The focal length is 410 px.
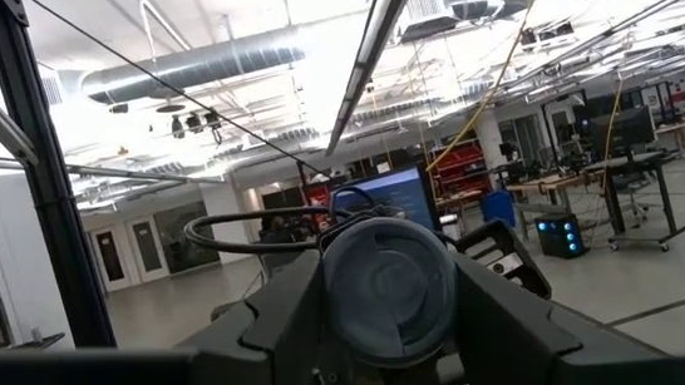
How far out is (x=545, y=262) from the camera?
4.69 meters

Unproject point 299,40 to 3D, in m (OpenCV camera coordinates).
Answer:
(-0.364, -1.279, 3.463)

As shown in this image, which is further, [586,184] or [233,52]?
[586,184]

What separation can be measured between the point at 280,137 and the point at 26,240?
295.0 centimetres

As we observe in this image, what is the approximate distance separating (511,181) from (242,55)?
4.08 metres

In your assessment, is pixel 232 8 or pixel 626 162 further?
pixel 626 162

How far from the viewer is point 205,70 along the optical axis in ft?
11.32

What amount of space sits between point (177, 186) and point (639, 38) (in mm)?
6148

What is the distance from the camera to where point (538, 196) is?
5.73m

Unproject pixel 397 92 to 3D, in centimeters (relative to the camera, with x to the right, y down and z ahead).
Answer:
(73.3, -134.2, 548.5)

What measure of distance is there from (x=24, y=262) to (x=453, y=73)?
510.0cm

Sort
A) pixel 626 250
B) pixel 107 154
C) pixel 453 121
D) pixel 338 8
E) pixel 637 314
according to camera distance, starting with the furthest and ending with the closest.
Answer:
pixel 453 121, pixel 107 154, pixel 626 250, pixel 338 8, pixel 637 314

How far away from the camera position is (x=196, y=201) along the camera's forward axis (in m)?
5.41

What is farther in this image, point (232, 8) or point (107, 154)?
point (107, 154)

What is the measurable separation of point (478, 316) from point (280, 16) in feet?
13.04

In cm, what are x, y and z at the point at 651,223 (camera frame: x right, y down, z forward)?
(358.5, 36.3, 464.4)

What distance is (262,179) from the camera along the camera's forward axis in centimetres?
556.8

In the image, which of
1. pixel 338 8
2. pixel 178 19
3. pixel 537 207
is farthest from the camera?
pixel 537 207

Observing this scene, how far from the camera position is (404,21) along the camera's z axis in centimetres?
345.4

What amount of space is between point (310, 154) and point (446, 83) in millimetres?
2065

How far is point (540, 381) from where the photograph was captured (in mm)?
62

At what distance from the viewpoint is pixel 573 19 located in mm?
4889

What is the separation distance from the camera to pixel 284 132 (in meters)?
5.40
